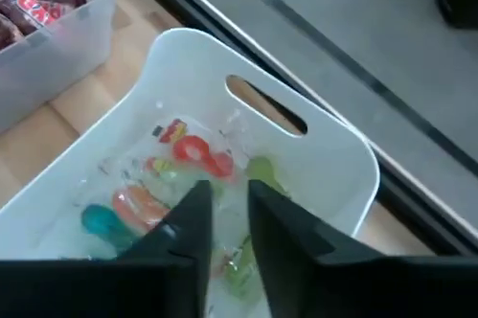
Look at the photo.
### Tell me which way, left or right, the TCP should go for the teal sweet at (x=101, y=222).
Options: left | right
left

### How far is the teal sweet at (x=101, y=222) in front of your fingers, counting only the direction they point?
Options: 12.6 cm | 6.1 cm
6.1 cm

